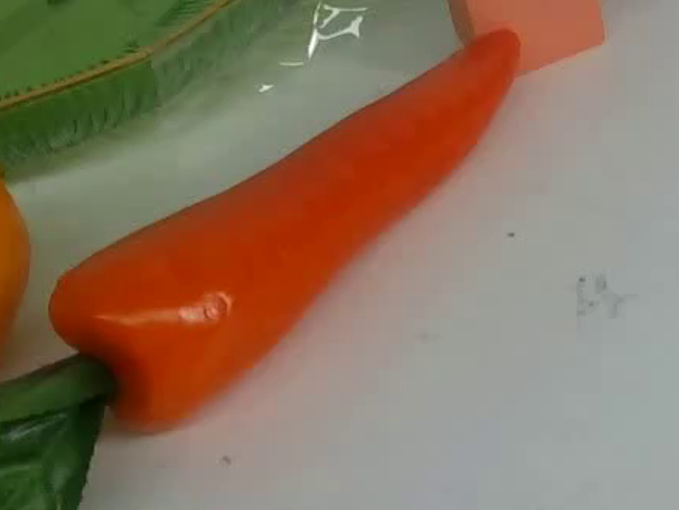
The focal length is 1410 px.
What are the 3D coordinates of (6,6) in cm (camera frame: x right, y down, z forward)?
(-11.3, -8.5, 49.8)

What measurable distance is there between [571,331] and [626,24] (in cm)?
11.6

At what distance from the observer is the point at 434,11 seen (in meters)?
0.420

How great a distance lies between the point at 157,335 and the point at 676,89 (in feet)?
0.492

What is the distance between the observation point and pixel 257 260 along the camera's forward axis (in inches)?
12.28

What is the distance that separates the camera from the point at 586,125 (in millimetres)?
359

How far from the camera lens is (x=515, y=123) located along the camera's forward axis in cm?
36.8

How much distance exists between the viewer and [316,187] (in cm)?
32.8

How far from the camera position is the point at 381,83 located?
40.0cm

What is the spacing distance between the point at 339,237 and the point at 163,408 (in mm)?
57

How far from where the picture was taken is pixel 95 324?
30.2cm

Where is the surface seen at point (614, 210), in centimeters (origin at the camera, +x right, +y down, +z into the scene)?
(6.5, -1.1, 33.2)

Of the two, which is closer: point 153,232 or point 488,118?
point 153,232

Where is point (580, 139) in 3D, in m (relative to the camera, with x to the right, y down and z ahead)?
(0.061, -0.030, 0.356)

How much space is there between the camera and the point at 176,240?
31.4 centimetres

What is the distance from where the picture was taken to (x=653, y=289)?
30.9 cm

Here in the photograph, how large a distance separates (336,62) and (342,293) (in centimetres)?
10.0

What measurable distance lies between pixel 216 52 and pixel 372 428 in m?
0.140

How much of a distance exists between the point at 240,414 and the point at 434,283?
5.5 centimetres
